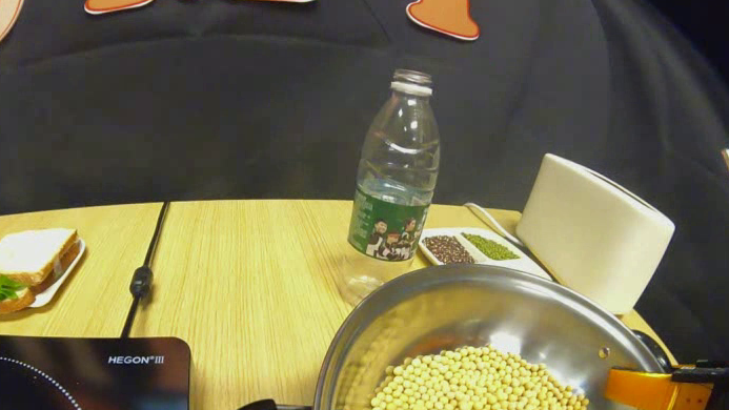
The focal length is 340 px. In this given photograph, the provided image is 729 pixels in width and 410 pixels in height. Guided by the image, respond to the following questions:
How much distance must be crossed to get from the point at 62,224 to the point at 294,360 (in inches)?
16.52

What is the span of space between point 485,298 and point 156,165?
1.580 feet

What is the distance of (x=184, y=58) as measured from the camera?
0.389 meters

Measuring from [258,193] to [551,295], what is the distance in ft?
1.462

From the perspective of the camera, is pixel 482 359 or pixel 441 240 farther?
pixel 441 240

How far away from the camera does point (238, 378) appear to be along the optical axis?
0.616 feet

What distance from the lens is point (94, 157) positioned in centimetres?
39.8

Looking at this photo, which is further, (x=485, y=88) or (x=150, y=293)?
(x=485, y=88)

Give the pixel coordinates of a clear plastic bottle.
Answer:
(397,175)

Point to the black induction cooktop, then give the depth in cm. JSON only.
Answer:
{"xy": [18, 405], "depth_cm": 6.9}

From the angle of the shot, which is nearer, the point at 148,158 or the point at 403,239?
the point at 403,239

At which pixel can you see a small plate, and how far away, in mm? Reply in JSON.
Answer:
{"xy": [55, 286], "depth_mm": 211}

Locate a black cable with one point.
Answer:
(142,280)

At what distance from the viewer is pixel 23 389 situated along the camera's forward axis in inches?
3.12

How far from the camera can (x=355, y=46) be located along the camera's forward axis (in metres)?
0.456

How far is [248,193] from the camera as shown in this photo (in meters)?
0.519

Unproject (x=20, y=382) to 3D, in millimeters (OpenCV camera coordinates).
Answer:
(-180, 100, 82)

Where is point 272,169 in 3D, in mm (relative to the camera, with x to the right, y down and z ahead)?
(-139, -65, 509)

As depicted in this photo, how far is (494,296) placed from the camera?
230mm

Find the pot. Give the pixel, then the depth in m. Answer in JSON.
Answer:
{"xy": [491, 352], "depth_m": 0.228}

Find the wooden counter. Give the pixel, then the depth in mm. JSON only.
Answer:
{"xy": [249, 268], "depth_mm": 323}

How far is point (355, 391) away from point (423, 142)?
19.5cm

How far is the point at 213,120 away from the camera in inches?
17.39
